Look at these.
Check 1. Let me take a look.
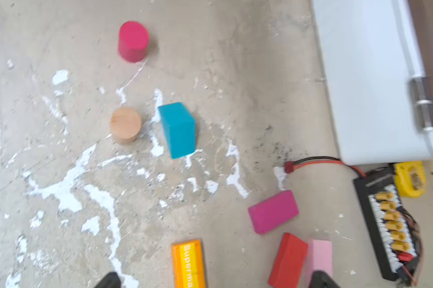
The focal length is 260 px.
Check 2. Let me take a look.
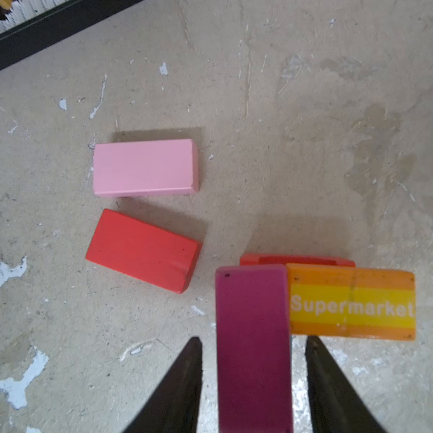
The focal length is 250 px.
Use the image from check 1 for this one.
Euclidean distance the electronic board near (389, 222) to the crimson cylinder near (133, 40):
16.3in
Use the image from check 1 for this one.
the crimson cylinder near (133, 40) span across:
1.2in
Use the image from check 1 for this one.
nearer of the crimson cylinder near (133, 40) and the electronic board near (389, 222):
the crimson cylinder
